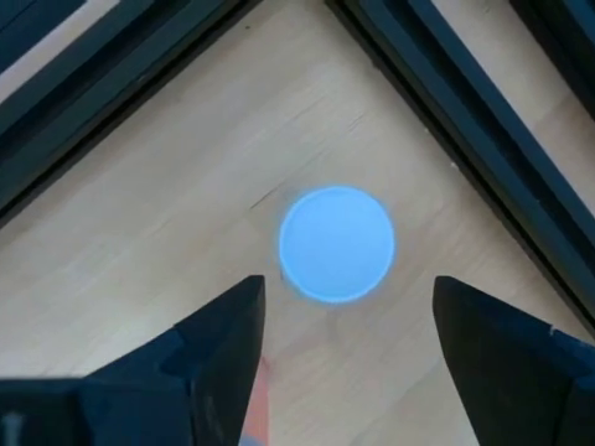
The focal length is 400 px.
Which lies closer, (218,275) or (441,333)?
(441,333)

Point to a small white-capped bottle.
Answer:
(336, 243)

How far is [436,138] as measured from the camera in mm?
145

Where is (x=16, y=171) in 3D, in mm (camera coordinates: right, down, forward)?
(-84, -16, 126)

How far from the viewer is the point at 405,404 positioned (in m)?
0.159

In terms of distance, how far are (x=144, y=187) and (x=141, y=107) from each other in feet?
0.090

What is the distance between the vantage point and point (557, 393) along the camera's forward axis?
0.059 metres

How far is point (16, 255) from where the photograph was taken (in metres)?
0.145

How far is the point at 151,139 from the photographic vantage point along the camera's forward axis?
14.2 cm

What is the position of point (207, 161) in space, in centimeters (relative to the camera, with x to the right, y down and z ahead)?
(-3.1, -2.2, 14.4)

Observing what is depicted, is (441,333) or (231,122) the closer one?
(441,333)

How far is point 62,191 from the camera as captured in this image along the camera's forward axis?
0.143 m

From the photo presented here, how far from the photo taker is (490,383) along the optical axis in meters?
0.078

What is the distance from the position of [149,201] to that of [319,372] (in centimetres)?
8.9

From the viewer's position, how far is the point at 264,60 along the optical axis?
14.1 cm

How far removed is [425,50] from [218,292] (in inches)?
4.29

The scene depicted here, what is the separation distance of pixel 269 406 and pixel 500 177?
0.119 m
